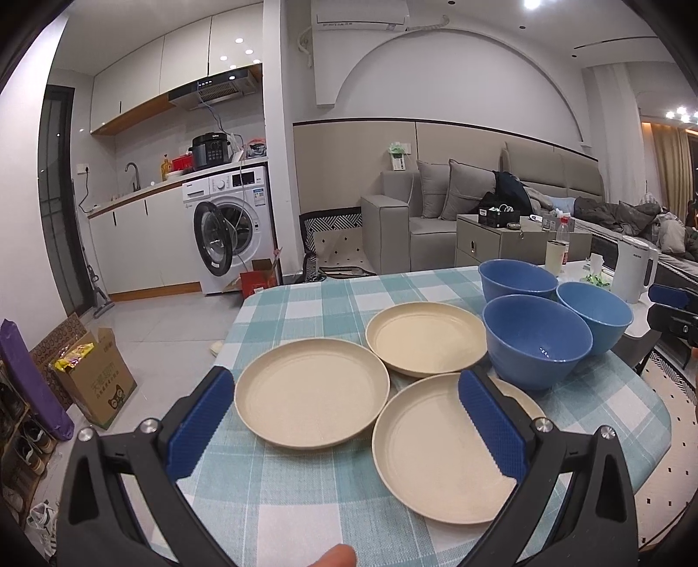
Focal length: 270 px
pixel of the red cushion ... no red cushion in view
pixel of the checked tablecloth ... x=297, y=493
